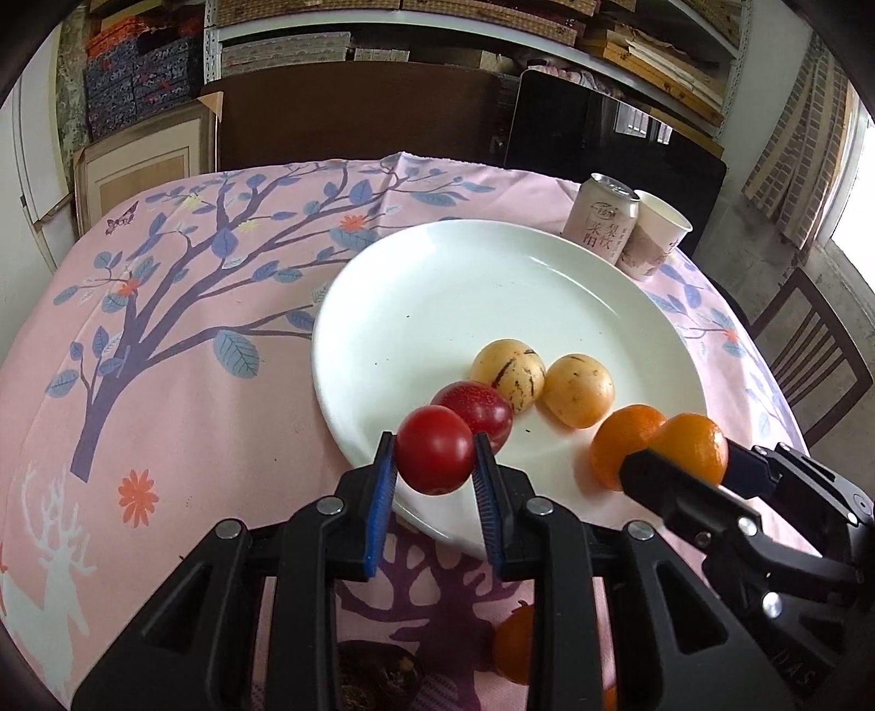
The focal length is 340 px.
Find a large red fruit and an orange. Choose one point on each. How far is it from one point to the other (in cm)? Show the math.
Large red fruit: pixel (481, 406), depth: about 14.1 cm
Orange: pixel (627, 430), depth: about 13.7 cm
Offset in the image plane: about 7.3 cm
Depth offset = 14.1 - 13.7 = 0.4 cm
Total distance = sqrt(offset in the image plane^2 + depth offset^2) = sqrt(7.3^2 + 0.4^2) = 7.3 cm
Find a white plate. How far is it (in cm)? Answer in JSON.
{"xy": [405, 319], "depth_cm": 21.6}
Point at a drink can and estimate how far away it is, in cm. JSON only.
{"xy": [602, 218], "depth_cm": 25.9}
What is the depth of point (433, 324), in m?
0.218
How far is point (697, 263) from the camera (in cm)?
113.1
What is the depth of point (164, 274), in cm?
22.0
